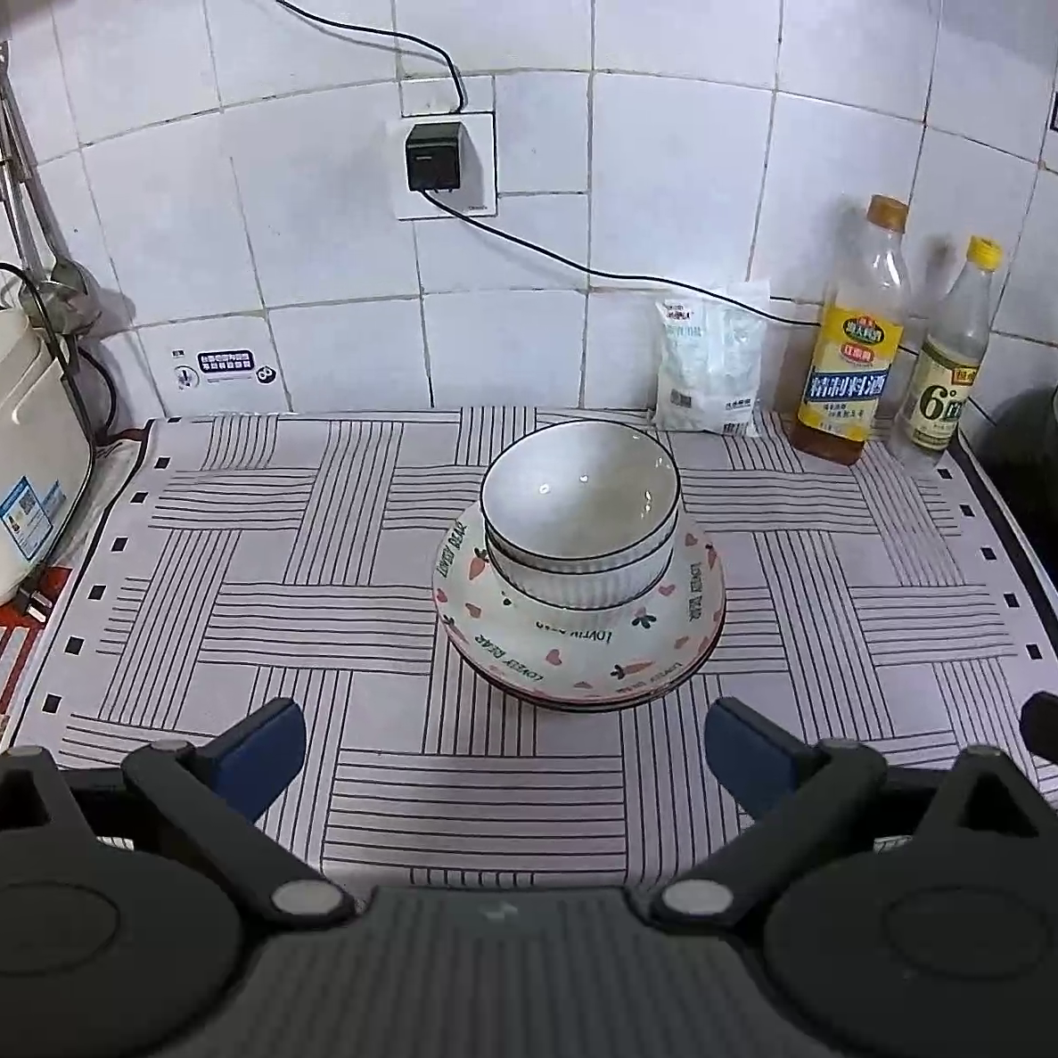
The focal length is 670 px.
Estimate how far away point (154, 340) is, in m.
0.608
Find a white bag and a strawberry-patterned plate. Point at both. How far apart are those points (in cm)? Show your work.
White bag: at (710, 343), depth ≈ 56.4 cm
Strawberry-patterned plate: at (571, 661), depth ≈ 40.6 cm
Gap across the image ≈ 29.8 cm
Depth gap = 56.4 - 40.6 = 15.8 cm
Total distance = √(gap across the image² + depth gap²) = √(29.8² + 15.8²) = 33.7 cm
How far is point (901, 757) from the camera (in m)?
0.396
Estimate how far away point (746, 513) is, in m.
0.561
